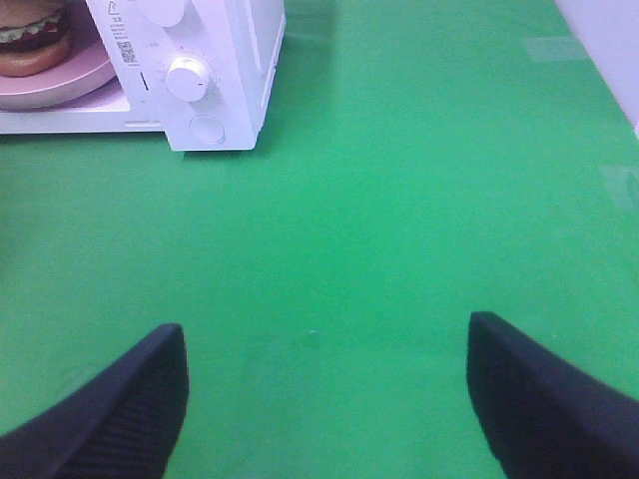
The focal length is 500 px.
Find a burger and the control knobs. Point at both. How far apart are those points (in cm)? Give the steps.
Burger: pixel (30, 41), depth: about 54.1 cm
Control knobs: pixel (191, 79), depth: about 45.0 cm
Difference in the image plane: about 20.6 cm
Depth difference = 54.1 - 45.0 = 9.1 cm
Total distance = sqrt(difference in the image plane^2 + depth difference^2) = sqrt(20.6^2 + 9.1^2) = 22.5 cm
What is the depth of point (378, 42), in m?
0.677
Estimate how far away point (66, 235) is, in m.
0.485
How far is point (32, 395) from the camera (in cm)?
38.0
